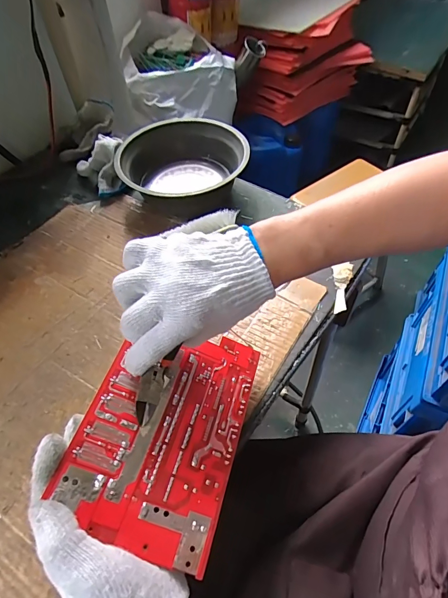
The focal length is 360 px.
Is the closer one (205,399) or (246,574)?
(205,399)

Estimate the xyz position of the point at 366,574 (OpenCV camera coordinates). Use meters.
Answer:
(0.144, 0.279, 0.344)

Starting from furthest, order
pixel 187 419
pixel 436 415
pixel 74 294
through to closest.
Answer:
pixel 436 415 > pixel 74 294 > pixel 187 419

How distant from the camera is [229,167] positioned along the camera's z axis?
1.925 ft

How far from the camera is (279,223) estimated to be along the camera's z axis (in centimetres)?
29.5

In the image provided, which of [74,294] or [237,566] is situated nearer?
[237,566]

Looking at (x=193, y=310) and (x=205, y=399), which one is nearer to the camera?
(x=193, y=310)

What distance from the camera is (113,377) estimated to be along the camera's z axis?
0.311 m

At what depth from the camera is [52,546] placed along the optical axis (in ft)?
0.725

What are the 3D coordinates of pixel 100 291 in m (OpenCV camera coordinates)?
(-0.156, -0.008, 0.467)

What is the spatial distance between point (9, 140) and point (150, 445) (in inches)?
23.52

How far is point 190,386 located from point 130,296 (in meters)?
0.102

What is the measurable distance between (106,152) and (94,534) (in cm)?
49.8

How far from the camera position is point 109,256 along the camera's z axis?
0.506 meters

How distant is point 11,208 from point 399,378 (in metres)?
0.826

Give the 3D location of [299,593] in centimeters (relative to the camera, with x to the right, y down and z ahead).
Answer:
(7.5, 29.3, 33.9)

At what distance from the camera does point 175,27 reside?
107.0 cm

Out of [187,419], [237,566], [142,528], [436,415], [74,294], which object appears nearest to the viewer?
[142,528]

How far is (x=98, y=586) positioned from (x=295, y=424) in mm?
950

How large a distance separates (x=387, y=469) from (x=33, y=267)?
0.512 metres

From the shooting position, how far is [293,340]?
409mm

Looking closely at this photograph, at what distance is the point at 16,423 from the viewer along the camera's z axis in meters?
0.362

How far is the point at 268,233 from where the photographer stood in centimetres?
29.1
